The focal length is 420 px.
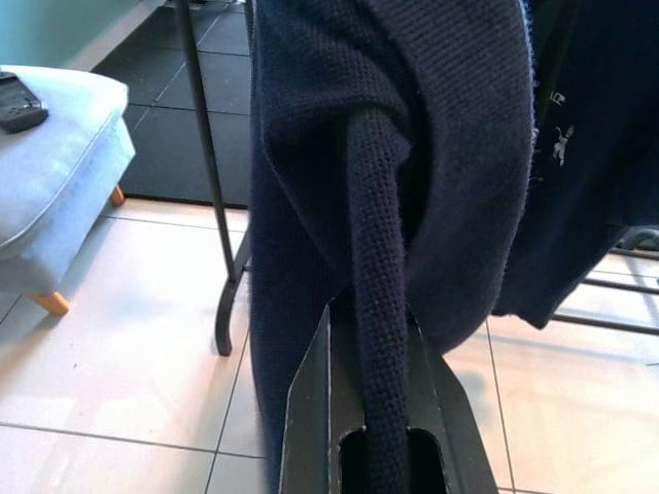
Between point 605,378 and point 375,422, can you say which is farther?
point 605,378

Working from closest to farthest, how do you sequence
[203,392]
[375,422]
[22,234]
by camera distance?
1. [375,422]
2. [22,234]
3. [203,392]

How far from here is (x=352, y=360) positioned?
0.070 metres

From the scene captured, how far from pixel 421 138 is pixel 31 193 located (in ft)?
2.777

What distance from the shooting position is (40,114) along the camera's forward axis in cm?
82.3

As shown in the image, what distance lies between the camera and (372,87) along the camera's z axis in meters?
0.070

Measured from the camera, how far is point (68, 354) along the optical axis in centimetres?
88.1

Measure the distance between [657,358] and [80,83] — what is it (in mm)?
1426

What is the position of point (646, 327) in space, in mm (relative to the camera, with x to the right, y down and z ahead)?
(717, 199, 939)

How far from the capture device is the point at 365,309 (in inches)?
2.63

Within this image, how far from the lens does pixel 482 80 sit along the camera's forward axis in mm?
74

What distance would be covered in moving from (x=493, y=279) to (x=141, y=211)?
1.199 metres

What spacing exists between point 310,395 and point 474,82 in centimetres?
6.1

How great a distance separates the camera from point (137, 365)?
87.1 centimetres

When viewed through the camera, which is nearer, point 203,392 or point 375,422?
point 375,422

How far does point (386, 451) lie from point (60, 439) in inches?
37.12

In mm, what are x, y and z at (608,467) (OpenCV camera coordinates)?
(506, 415, 754)

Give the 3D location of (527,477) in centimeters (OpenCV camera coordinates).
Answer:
(35.5, 42.5, 74.1)

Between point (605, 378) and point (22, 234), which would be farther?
point (605, 378)

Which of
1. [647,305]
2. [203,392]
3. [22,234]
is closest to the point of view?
[22,234]

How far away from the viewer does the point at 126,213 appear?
3.801ft

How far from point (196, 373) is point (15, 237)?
413 millimetres

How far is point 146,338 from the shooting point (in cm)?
91.2
